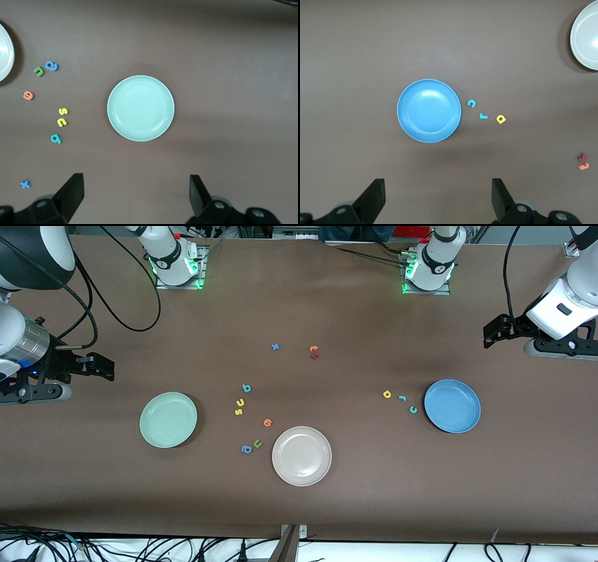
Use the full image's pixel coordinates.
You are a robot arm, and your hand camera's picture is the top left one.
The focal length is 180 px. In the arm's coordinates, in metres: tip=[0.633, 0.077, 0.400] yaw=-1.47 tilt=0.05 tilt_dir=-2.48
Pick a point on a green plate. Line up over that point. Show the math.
Green plate: pixel (141, 108)
Spot straight below the gripper: (142, 112)
Gap right in the picture ≈ -0.004 m
Gap up in the picture ≈ 0.010 m
Picture right, in the arm's axes = (cos(yaw), sin(yaw)) = (cos(-1.47), sin(-1.47)) = (0.101, -0.995)
Picture up, in the arm's axes = (-sin(yaw), cos(yaw)) = (0.995, 0.101)
Move = gap right · picture right + gap up · picture up = -0.004 · (0.101, -0.995) + 0.010 · (0.995, 0.101) = (0.010, 0.005) m
Goal = tip + move = (0.633, 0.077) + (0.010, 0.005) = (0.643, 0.082) m
Distance to move = √(0.010² + 0.005²) = 0.011 m
Lined up before the move (within 0.02 m)? 0.011 < 0.02, so yes
